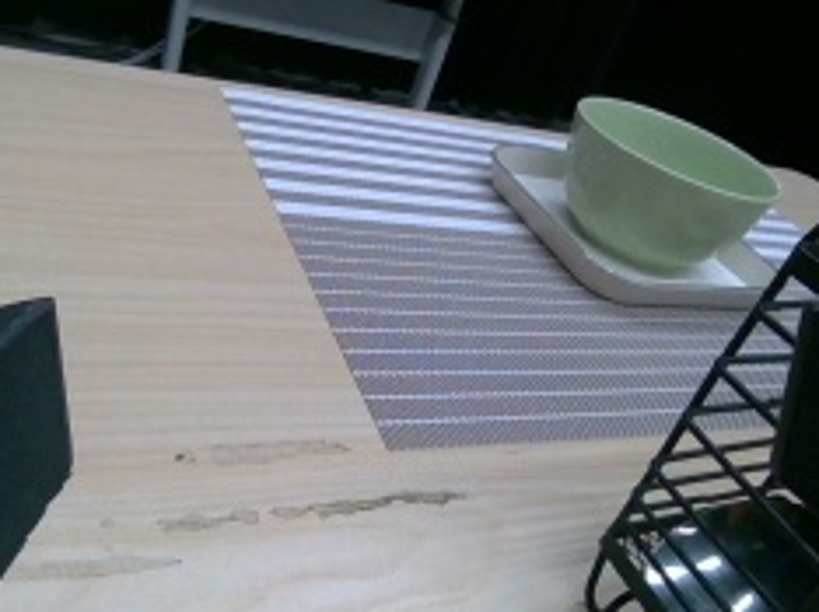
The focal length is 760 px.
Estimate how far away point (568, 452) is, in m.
0.286
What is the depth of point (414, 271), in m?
0.365
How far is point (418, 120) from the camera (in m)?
0.540
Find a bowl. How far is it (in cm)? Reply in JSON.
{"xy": [670, 194], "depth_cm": 38.8}
